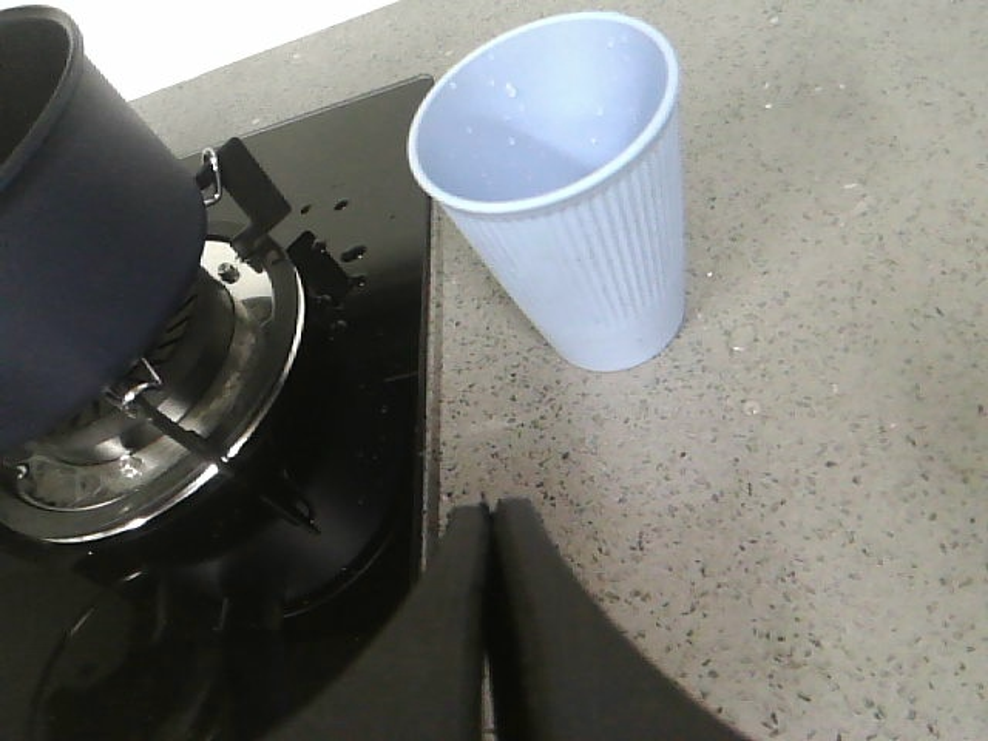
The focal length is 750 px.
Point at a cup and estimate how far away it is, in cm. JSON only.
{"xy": [544, 142], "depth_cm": 27.6}
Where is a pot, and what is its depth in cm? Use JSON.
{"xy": [101, 207], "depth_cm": 25.8}
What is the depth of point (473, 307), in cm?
33.6
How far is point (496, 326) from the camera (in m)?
0.324
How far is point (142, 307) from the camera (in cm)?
27.8
